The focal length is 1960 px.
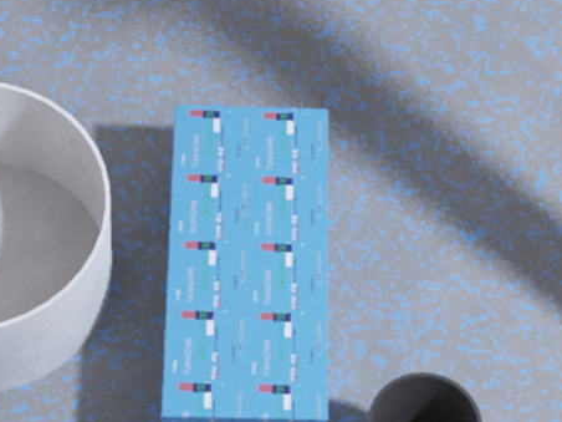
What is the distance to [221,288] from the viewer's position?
54.75 inches

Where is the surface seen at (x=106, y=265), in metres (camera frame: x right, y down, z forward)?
(-0.127, 0.040, 1.427)

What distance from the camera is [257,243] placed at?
1408 millimetres

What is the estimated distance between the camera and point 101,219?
1.479 metres

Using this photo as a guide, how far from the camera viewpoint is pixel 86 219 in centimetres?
150.8

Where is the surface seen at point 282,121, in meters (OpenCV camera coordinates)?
(0.001, -0.067, 1.456)

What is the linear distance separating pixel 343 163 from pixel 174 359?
0.260 m

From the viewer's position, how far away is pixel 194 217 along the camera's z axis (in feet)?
4.645

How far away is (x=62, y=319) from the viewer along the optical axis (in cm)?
139.0

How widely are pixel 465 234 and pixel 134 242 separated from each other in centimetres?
25.6

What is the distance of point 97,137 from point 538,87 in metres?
0.359

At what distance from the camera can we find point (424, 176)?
5.060 feet

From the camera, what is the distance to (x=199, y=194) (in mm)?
1425
